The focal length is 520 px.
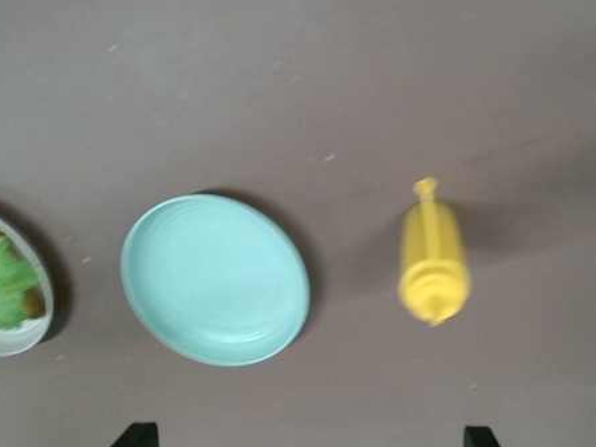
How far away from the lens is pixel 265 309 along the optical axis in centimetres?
56.5

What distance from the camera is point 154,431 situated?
15.3cm

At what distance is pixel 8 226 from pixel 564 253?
22.47 inches

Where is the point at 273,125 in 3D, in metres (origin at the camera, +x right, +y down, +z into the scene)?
(-0.021, -0.091, 0.493)

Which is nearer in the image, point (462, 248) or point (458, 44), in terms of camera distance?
point (458, 44)

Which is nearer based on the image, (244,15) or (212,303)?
(244,15)

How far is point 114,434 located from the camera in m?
0.703

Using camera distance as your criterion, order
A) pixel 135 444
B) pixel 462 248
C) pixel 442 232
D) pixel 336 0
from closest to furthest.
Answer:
pixel 135 444
pixel 442 232
pixel 336 0
pixel 462 248

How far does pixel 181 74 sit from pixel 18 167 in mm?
218

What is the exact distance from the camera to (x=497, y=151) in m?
0.451

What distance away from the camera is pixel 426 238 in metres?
0.390

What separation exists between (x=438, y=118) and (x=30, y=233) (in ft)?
1.511

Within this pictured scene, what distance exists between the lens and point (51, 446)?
2.425 ft

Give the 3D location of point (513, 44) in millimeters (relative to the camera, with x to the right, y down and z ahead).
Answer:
(178, -148, 418)

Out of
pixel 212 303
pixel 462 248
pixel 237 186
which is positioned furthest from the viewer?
pixel 212 303

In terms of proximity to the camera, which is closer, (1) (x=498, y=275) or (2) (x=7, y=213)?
(1) (x=498, y=275)

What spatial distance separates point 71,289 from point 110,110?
0.225m

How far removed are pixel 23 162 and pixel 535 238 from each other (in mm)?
526

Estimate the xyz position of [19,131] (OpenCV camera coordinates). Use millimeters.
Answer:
(-282, -93, 561)

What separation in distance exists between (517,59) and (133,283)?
1.439ft

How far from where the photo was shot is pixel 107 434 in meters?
0.706

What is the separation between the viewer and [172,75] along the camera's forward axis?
19.67 inches

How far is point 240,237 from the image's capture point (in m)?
0.538
